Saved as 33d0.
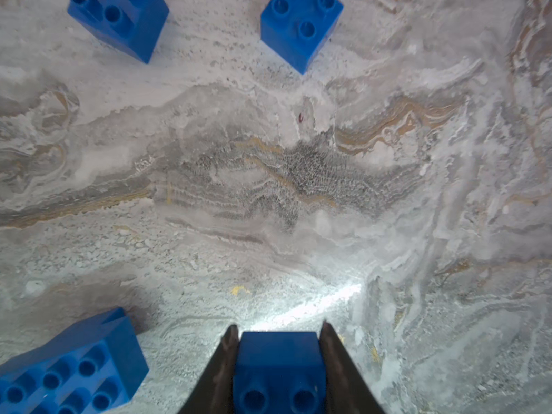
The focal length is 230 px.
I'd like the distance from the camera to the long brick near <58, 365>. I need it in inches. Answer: 4.2 in
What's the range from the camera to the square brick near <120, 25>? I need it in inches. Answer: 4.3 in
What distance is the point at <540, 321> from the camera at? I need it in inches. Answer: 6.3 in
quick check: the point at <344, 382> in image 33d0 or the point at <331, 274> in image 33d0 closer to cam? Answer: The point at <344, 382> in image 33d0
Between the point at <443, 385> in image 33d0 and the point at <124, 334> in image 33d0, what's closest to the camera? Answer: The point at <124, 334> in image 33d0
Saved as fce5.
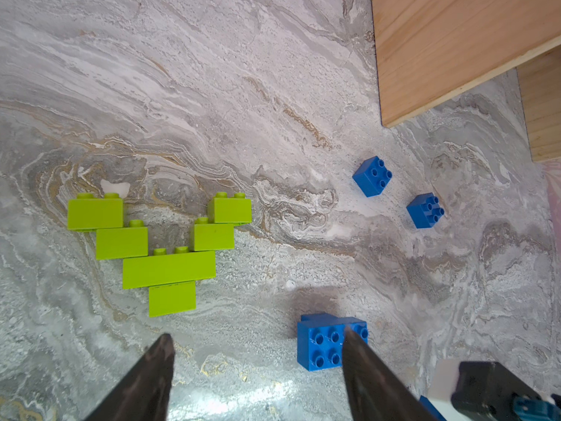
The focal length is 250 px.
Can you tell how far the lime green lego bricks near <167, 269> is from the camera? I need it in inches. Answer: 6.9 in
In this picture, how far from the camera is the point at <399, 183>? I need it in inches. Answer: 13.6 in
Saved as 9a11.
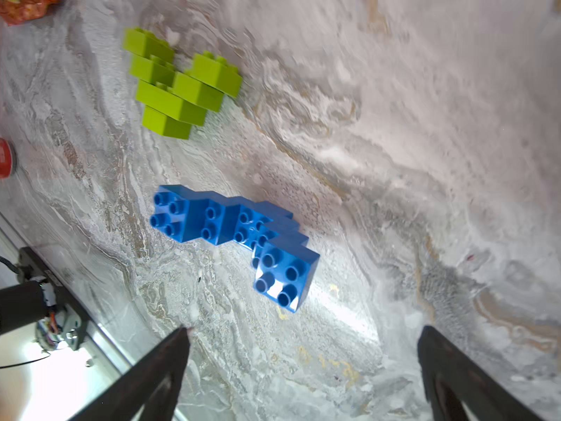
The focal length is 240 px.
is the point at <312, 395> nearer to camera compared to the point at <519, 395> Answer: No
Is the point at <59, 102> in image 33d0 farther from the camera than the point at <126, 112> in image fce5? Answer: No
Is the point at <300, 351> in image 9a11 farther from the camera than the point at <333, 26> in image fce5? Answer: No
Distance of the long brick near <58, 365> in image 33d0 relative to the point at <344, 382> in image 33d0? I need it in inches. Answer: 4.9 in
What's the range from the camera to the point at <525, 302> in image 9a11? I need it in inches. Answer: 5.8 in
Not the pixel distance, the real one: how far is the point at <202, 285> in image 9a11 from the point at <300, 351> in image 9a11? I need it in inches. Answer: 5.2 in
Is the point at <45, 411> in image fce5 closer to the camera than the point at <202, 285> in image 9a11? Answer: Yes
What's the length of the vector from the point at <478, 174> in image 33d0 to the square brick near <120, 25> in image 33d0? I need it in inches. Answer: 8.6 in
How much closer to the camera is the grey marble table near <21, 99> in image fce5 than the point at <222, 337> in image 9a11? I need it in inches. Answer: 4.3 in
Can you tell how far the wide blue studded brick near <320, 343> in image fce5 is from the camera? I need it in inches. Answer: 8.4 in
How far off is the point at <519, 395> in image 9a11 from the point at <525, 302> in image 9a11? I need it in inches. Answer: 2.5 in
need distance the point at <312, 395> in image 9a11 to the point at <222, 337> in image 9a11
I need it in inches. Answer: 4.4 in
